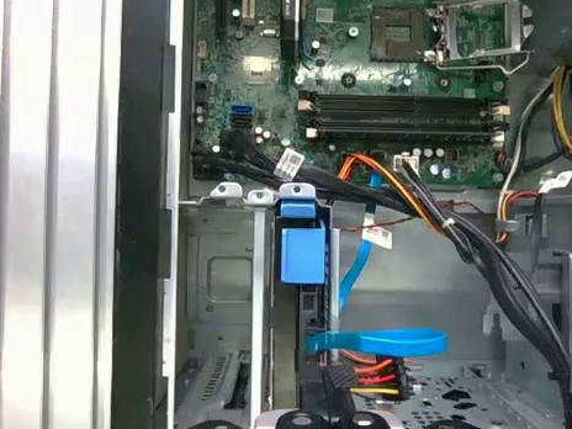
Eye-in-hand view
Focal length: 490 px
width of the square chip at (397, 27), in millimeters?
The estimated width of the square chip at (397, 27) is 40 millimeters.
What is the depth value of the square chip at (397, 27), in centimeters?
Along the camera's viewing axis, the square chip at (397, 27) is 38.3 centimeters out.
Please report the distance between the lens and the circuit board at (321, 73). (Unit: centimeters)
Relative to the camera, the circuit board at (321, 73) sits at a depth of 38.0 centimeters.
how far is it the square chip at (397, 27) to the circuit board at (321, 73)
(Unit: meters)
A straight line from the square chip at (397, 27) to the circuit board at (321, 73) would be 0.071 meters long.
